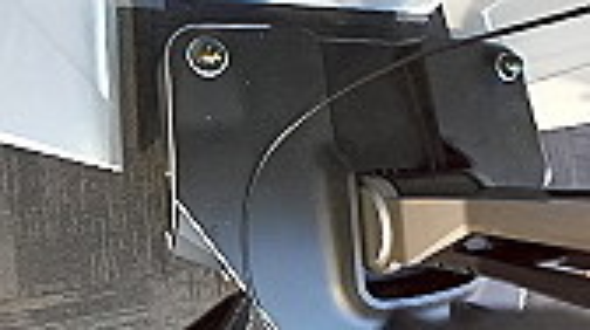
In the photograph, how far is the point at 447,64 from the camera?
55.0cm

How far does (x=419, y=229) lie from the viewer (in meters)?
0.327

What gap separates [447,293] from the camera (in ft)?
1.445

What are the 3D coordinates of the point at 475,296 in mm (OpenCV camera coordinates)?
(281, 187, 476)

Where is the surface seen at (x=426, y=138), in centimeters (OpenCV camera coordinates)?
(23.0, -5.9, 53.2)

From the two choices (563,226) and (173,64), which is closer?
(563,226)

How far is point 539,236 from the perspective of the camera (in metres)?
0.229

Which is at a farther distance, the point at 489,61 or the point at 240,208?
the point at 489,61

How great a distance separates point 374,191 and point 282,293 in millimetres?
172

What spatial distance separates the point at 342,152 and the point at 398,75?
199 millimetres

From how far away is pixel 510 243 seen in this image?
296mm

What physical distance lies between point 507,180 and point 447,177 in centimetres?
21.3

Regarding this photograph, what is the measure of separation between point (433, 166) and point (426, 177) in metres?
0.132

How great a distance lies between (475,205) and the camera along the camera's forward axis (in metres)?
0.273

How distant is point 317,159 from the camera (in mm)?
444

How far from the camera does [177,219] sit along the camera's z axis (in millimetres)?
392

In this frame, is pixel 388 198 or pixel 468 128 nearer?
pixel 388 198

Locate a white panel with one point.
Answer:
(54, 71)
